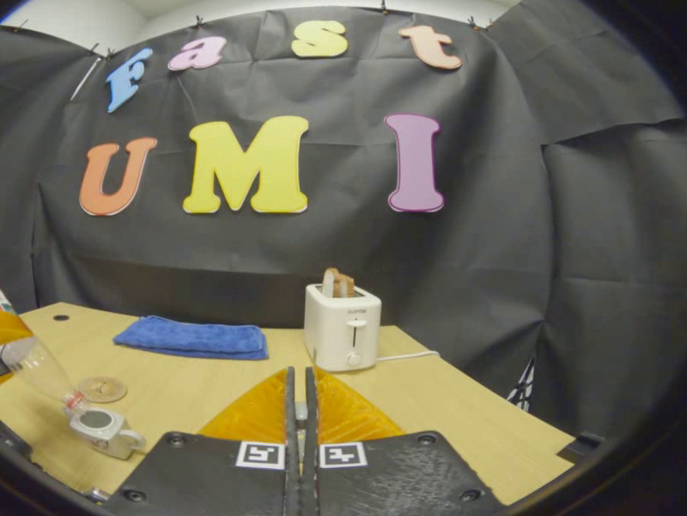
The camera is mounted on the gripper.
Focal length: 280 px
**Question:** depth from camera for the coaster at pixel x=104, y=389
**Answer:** The camera is 27.0 cm from the coaster at pixel x=104, y=389.

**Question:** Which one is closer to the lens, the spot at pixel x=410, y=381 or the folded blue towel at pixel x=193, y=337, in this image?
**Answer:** Going with the spot at pixel x=410, y=381.

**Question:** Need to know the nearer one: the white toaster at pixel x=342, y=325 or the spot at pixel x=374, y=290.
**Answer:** The closer one is the white toaster at pixel x=342, y=325.

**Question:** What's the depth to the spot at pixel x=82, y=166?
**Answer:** Roughly 59.0 cm from the viewpoint.

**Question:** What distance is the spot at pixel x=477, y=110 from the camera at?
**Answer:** Depth: 60.9 cm.

